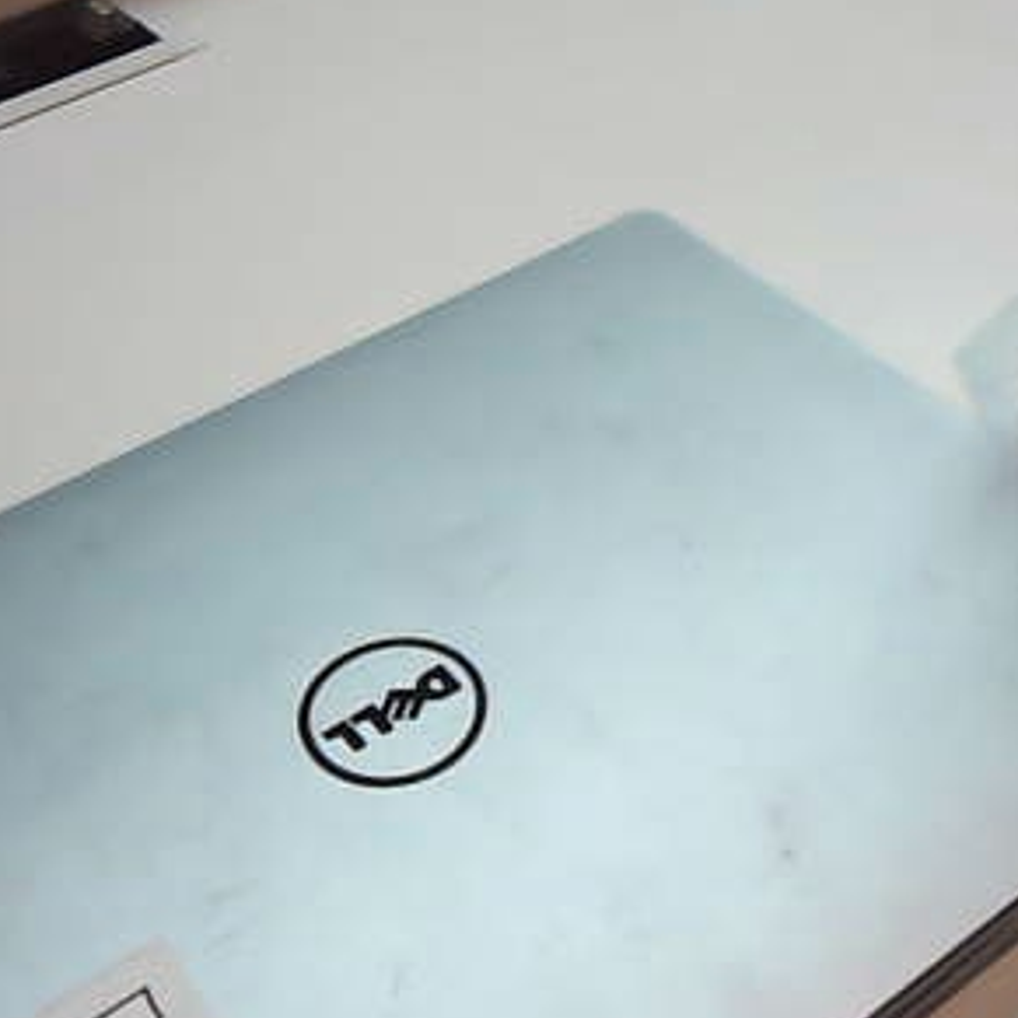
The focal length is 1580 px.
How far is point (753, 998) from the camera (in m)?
0.287
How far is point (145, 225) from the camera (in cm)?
51.0
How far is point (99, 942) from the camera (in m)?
0.301
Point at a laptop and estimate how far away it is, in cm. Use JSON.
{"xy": [589, 697], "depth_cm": 33.7}
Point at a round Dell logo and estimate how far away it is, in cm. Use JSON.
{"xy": [393, 708], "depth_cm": 33.8}
